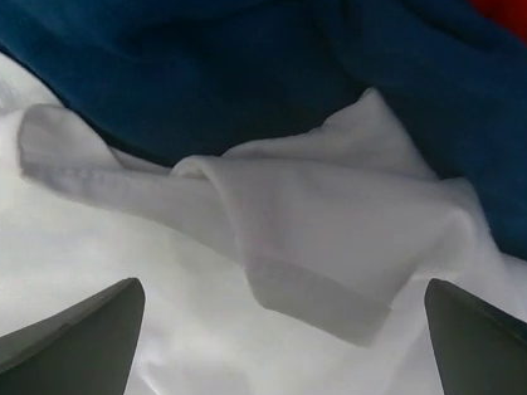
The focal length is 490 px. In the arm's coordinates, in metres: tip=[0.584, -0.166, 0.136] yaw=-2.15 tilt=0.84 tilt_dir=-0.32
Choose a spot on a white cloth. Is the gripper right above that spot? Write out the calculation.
White cloth: at (13, 215)
Spot straight below the gripper: (282, 292)
Error right in the image ~ -0.096 m
Error up in the image ~ 0.023 m
Image right, in the arm's axes = (cos(yaw), sin(yaw)) = (cos(-2.15), sin(-2.15)) = (-0.547, -0.837)
Image up, in the arm's axes = (-sin(yaw), cos(yaw)) = (0.837, -0.547)
Move = error right * image right + error up * image up = -0.096 * (-0.547, -0.837) + 0.023 * (0.837, -0.547) = (0.072, 0.068) m
Target = tip + move = (0.584, -0.166) + (0.072, 0.068) = (0.656, -0.098) m
Distance to move = sqrt(0.072**2 + 0.068**2) = 0.099 m
Lined up (within 0.02 m)? 0.099 >= 0.02, so no
